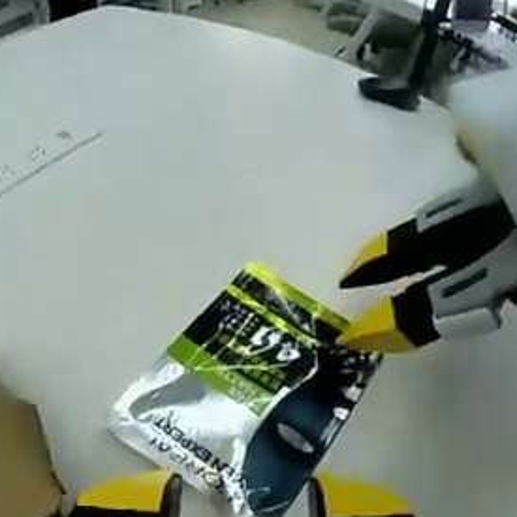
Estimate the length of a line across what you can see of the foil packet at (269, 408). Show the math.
True size ≈ 11.9 cm
Edges: (178, 337), (325, 452)
Size in pixels = √((325 − 178)² + (452 − 337)²) = 187 px
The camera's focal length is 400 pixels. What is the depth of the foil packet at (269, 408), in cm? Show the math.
Depth = focal length × true size / size in pixels = 400 × 11.9 / 187 = 25.5 cm
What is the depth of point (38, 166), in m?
0.36
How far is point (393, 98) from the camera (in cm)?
50.7
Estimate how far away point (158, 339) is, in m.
0.26
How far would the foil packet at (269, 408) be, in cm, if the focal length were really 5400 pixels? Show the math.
Depth = focal length × true size / size in pixels = 5400 × 11.9 / 187 = 343.6 cm
